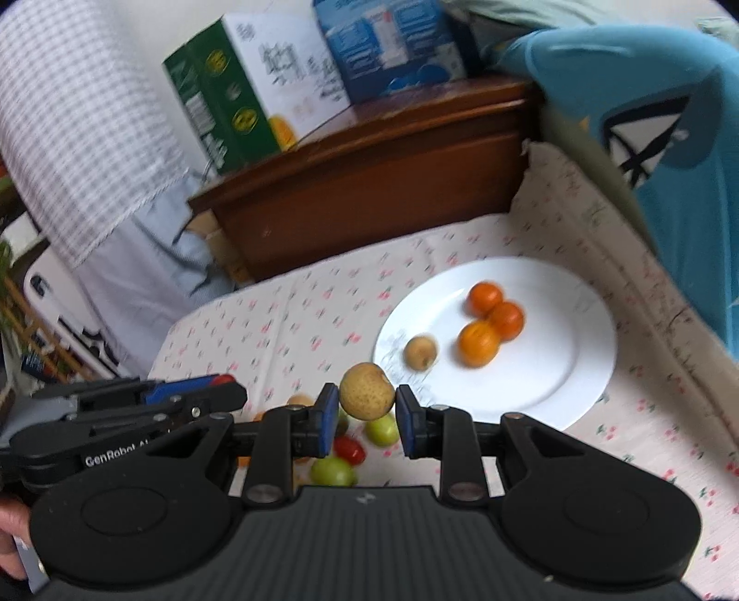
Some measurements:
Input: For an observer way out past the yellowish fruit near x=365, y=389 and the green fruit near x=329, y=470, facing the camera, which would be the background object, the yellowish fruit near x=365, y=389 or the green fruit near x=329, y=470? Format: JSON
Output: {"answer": "the yellowish fruit"}
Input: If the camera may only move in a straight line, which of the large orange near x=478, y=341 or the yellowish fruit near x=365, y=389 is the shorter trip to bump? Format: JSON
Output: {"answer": "the yellowish fruit"}
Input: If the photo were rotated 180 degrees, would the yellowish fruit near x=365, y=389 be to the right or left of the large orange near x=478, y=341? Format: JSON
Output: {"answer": "right"}
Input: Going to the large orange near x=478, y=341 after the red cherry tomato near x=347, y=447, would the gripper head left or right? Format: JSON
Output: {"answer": "right"}
